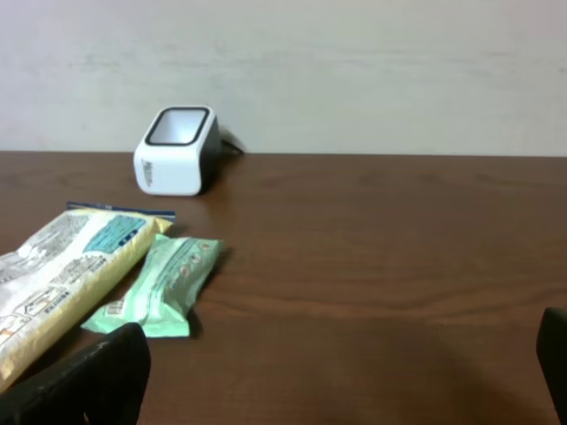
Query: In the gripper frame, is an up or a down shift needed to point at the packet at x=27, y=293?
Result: down
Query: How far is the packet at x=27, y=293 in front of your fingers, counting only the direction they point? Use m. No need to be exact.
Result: 0.16 m
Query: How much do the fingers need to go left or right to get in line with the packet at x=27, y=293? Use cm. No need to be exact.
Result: left: 23 cm
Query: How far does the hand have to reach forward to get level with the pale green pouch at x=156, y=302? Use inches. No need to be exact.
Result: 6 in
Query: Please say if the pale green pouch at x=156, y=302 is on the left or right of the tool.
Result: left
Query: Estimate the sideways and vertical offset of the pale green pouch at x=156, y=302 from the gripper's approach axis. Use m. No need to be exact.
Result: left: 0.13 m / down: 0.11 m
